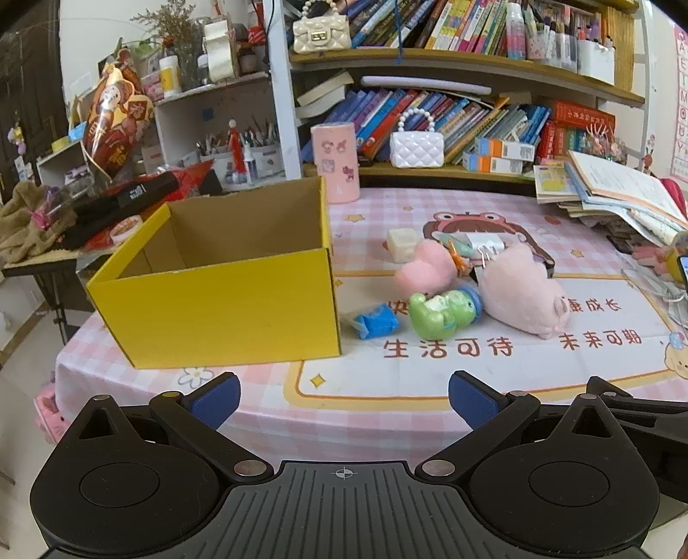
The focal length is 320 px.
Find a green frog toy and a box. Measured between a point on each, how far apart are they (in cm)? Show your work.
Green frog toy: at (435, 319), depth ≈ 29.0 cm
Box: at (218, 280), depth ≈ 24.8 cm
Gap in the image plane ≈ 19.1 cm
Depth gap = 29.0 − 24.8 = 4.2 cm
Total distance = √(gap in the image plane² + depth gap²) = √(19.1² + 4.2²) = 19.6 cm
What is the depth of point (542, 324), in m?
0.286
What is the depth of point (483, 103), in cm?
61.7
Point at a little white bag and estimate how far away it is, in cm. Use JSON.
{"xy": [409, 148], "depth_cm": 66.9}
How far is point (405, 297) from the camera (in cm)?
35.6
